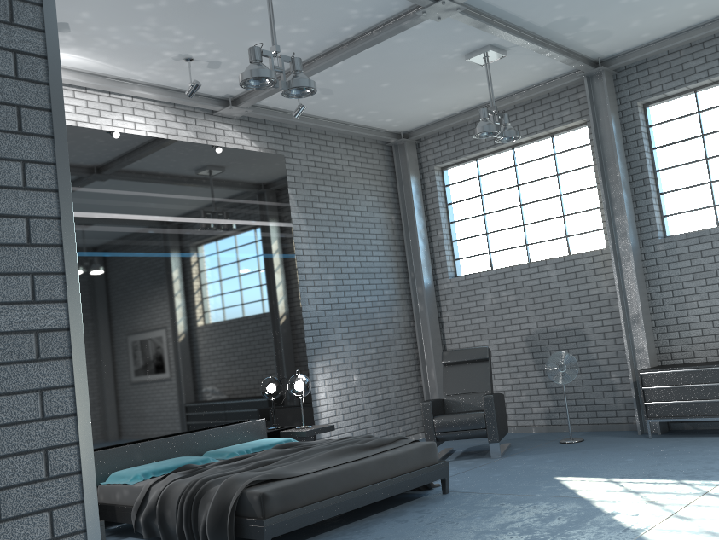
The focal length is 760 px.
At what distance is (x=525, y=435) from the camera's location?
8800 mm

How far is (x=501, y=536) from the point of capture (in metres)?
4.59

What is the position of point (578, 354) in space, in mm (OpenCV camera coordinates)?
(2503, 964, 8567)

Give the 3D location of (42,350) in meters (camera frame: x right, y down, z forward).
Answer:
(-0.78, 0.20, 1.89)

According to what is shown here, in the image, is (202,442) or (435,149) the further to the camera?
(435,149)

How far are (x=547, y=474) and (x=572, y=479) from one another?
1.08ft

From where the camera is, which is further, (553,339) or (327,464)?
(553,339)

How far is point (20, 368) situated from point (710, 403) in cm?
675

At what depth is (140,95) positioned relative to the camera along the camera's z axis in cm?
728

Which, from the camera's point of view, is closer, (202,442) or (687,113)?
(202,442)

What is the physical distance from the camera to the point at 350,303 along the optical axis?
9154 mm

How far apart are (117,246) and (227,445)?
6.99ft

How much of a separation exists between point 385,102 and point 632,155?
2.81 metres

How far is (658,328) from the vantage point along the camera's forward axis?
7939 mm

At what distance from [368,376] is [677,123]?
4512 millimetres

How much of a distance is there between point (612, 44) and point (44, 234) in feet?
23.1

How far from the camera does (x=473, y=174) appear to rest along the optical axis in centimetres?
979

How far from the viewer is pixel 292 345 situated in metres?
8.19

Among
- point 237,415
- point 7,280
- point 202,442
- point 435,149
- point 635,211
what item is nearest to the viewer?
point 7,280

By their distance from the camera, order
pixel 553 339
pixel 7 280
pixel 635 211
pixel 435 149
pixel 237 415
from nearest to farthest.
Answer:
1. pixel 7 280
2. pixel 237 415
3. pixel 635 211
4. pixel 553 339
5. pixel 435 149

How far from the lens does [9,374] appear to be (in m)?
1.82

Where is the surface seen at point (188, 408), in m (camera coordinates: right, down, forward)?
(-1.61, 1.30, 7.15)

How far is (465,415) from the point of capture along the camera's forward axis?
7.57m
